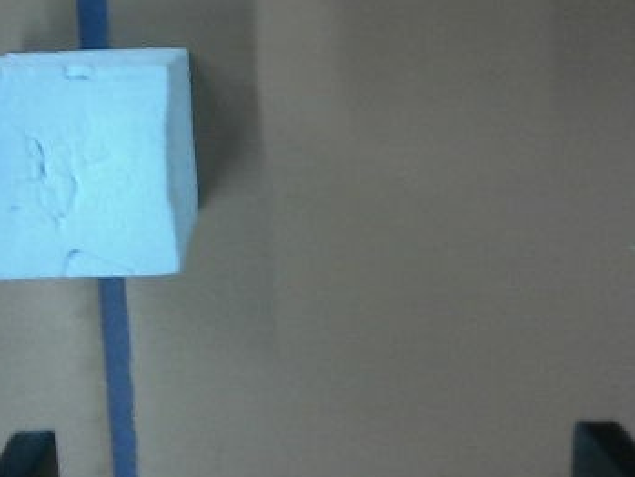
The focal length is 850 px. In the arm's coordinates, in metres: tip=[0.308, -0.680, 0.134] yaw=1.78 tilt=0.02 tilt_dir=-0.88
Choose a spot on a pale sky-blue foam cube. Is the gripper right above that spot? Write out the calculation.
Pale sky-blue foam cube: pixel (80, 153)
Going straight down, the gripper lands at: (290, 258)
Error right in the picture ~ -0.057 m
Error up in the picture ~ 0.047 m
Picture right, in the arm's axes = (cos(yaw), sin(yaw)) = (cos(1.78), sin(1.78)) = (-0.208, 0.978)
Picture up, in the arm's axes = (-sin(yaw), cos(yaw)) = (-0.978, -0.208)
Move = error right * picture right + error up * picture up = -0.057 * (-0.208, 0.978) + 0.047 * (-0.978, -0.208) = (-0.034, -0.066) m
Target = tip + move = (0.308, -0.680) + (-0.034, -0.066) = (0.274, -0.746) m
Length of the move = sqrt((-0.034)**2 + (-0.066)**2) = 0.074 m
Lined up (within 0.02 m)? 0.074 >= 0.02, so no
